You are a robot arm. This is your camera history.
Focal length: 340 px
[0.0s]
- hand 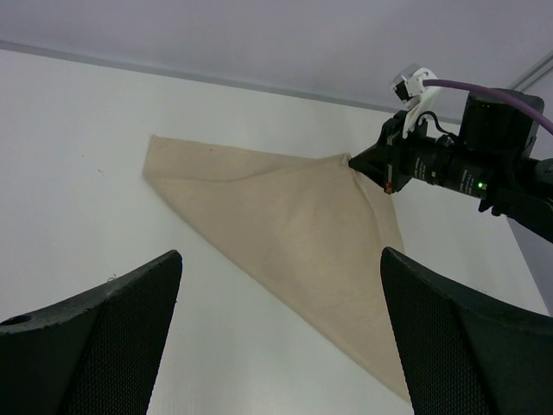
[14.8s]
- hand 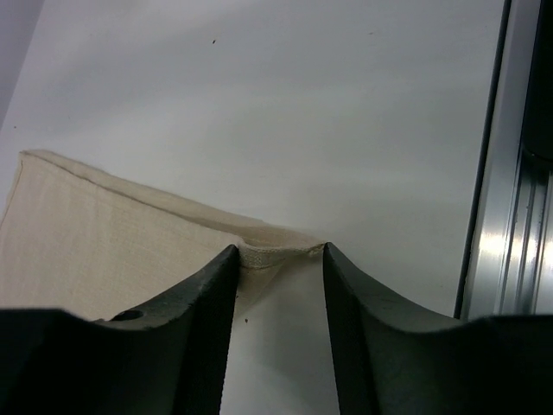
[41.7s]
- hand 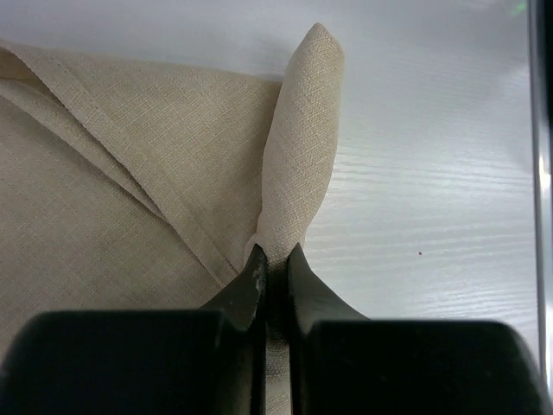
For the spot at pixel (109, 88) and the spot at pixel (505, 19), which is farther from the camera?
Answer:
spot at pixel (505, 19)
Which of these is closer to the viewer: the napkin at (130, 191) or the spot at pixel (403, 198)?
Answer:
napkin at (130, 191)
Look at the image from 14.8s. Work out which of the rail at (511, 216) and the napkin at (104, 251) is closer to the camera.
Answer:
rail
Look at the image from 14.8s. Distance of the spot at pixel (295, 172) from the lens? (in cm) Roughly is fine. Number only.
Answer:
18
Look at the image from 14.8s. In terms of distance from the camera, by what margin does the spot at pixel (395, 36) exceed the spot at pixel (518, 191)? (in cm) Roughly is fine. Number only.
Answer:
4
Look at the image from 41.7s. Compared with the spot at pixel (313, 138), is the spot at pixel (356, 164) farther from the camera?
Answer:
yes
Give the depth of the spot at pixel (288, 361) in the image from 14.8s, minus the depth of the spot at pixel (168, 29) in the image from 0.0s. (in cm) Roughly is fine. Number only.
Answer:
-44
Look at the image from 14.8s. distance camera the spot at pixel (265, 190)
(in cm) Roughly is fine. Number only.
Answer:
19
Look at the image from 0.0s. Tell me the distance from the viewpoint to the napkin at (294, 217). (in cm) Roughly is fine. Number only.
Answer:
62
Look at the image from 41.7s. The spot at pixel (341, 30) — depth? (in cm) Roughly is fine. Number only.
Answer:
19
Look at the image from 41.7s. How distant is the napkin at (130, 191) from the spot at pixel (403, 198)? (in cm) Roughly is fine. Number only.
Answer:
14
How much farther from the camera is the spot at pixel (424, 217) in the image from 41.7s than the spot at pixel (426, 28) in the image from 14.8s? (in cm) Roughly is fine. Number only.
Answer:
5
